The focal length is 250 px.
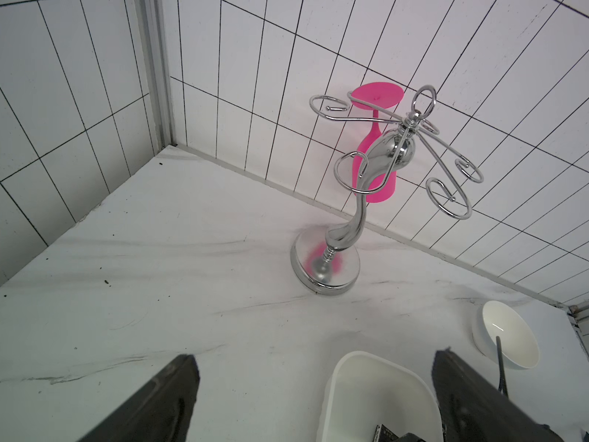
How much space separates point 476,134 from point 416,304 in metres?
0.33

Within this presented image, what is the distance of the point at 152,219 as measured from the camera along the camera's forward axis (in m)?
0.47

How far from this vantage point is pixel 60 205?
433 millimetres

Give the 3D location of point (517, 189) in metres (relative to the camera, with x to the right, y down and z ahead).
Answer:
(0.463, -0.061, 0.491)

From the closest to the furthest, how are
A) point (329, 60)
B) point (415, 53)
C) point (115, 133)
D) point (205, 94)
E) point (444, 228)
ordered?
point (415, 53)
point (329, 60)
point (115, 133)
point (205, 94)
point (444, 228)

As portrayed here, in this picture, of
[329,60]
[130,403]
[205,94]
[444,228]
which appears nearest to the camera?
[130,403]

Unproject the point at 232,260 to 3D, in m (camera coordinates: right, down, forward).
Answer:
(-0.112, 0.069, 0.464)

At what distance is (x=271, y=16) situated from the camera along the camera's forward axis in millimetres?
417

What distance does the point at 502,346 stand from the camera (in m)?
0.48

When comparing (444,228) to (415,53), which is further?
(444,228)

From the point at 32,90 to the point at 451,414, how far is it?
1.696 ft

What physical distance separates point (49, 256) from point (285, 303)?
36.4cm

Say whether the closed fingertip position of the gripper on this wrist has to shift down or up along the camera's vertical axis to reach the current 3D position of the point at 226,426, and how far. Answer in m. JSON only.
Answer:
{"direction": "down", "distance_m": 0.195}

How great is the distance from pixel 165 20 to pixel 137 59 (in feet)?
0.28

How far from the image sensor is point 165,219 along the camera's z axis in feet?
1.56

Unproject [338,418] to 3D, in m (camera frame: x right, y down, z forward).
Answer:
(0.064, 0.266, 0.352)

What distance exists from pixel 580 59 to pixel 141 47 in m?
0.73

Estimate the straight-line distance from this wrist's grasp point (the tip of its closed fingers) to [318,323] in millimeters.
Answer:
359

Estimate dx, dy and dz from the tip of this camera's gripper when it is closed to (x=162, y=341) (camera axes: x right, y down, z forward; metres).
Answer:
(-0.191, 0.109, 0.264)

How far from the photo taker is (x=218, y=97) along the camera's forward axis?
1.755ft

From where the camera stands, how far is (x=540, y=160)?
44.5 centimetres

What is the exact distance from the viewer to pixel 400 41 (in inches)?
15.42

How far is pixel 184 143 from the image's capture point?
63.4 centimetres

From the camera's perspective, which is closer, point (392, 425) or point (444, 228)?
point (392, 425)

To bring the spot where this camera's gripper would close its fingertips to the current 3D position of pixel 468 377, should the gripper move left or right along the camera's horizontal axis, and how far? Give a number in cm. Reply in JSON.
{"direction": "right", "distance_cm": 4.8}

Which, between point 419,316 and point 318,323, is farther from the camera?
point 419,316

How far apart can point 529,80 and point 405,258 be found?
0.38 m
